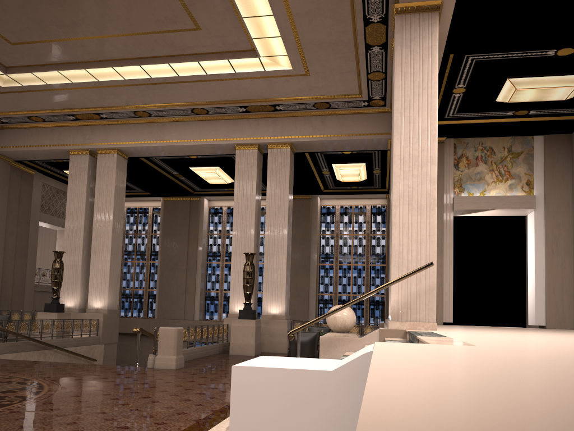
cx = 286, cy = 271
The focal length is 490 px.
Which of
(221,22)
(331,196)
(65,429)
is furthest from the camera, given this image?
(331,196)

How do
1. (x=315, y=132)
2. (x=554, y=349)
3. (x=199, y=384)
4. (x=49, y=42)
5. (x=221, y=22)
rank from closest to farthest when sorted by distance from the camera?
(x=554, y=349) < (x=199, y=384) < (x=221, y=22) < (x=49, y=42) < (x=315, y=132)

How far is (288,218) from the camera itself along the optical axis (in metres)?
15.1

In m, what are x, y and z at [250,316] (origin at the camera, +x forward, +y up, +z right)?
(13.40, -1.19, -0.98)

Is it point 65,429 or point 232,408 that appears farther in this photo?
point 65,429

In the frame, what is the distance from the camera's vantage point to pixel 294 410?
3175mm

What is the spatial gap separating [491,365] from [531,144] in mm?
13675

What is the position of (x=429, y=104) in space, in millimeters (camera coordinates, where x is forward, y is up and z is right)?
(8026, 2730, 2319)

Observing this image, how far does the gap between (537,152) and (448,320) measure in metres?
5.31

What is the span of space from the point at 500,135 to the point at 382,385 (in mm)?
14361

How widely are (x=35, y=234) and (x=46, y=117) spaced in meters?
5.24

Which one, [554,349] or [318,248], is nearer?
[554,349]

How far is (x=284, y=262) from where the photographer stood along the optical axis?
1486cm

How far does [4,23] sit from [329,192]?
1334 cm

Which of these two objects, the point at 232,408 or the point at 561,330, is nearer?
the point at 232,408

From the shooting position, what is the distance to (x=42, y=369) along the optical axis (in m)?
8.98

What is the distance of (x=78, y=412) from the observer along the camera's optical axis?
5480mm

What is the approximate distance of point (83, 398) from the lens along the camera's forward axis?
247 inches

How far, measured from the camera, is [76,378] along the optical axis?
315 inches

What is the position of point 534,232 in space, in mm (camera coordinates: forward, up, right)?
(13654, 1095, 6842)

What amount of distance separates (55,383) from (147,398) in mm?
1992

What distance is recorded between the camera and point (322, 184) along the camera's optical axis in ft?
67.3

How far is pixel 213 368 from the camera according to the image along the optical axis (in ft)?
32.6
